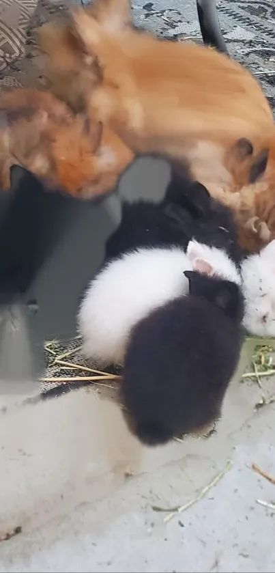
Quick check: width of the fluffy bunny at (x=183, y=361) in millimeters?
82 mm
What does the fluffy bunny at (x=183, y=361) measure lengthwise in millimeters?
136 mm
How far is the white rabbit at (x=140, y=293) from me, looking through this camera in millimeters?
792 mm
